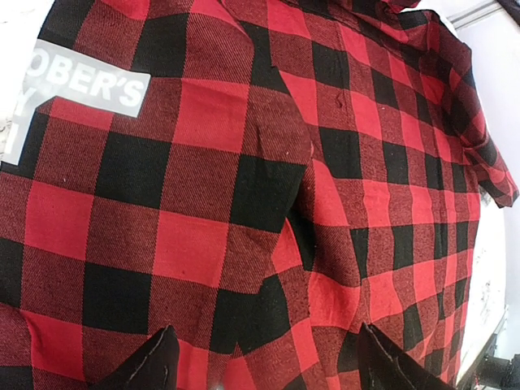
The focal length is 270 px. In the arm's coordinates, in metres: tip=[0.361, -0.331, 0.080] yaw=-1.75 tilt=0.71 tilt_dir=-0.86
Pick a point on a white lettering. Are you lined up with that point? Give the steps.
White lettering: at (84, 73)
Spot straight below the gripper: (223, 310)
Gap right in the picture ≈ -0.085 m
Gap up in the picture ≈ 0.134 m
Picture right, in the arm's axes = (cos(yaw), sin(yaw)) = (cos(-1.75), sin(-1.75)) = (-0.178, -0.984)
Picture up, in the arm's axes = (-sin(yaw), cos(yaw)) = (0.984, -0.178)
Move = gap right × picture right + gap up × picture up = -0.085 × (-0.178, -0.984) + 0.134 × (0.984, -0.178) = (0.147, 0.060) m
New position = tip + move = (0.361, -0.331) + (0.147, 0.060) = (0.508, -0.271) m
Distance to move = √(0.147² + 0.060²) = 0.159 m
Lined up (within 0.02 m)? 0.159 ≥ 0.02, so no
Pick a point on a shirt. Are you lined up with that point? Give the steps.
Shirt: at (282, 202)
Spot straight below the gripper: (223, 310)
Gap right in the picture ≈ 0.024 m
Gap up in the picture ≈ 0.056 m
Picture right, in the arm's axes = (cos(yaw), sin(yaw)) = (cos(-1.75), sin(-1.75)) = (-0.178, -0.984)
Picture up, in the arm's axes = (-sin(yaw), cos(yaw)) = (0.984, -0.178)
Move = gap right × picture right + gap up × picture up = 0.024 × (-0.178, -0.984) + 0.056 × (0.984, -0.178) = (0.051, -0.034) m
New position = tip + move = (0.361, -0.331) + (0.051, -0.034) = (0.412, -0.365) m
Distance to move = √(0.051² + (-0.034)²) = 0.061 m
Lined up (within 0.02 m)? 0.061 ≥ 0.02, so no
